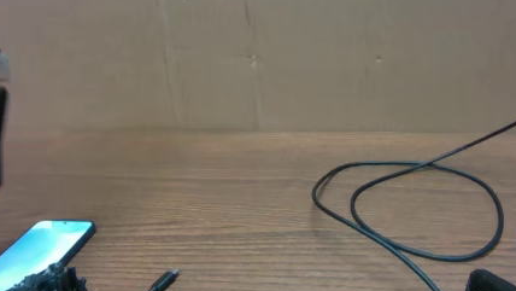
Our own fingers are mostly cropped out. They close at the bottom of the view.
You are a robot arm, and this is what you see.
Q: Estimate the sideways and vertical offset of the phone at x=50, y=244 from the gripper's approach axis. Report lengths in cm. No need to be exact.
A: Move the gripper 24 cm left and 19 cm down.
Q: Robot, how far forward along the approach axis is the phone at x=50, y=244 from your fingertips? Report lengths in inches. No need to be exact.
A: About 10 in.
